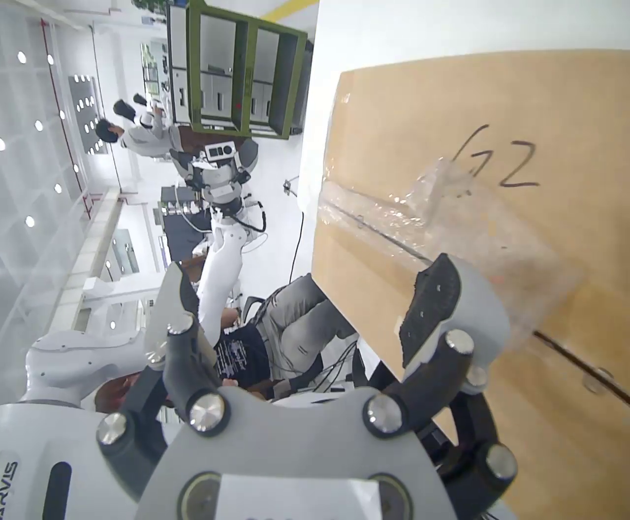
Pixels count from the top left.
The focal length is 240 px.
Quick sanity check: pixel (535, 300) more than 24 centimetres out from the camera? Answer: no
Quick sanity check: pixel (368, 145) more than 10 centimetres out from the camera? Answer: yes
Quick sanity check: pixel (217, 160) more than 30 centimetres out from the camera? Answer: yes
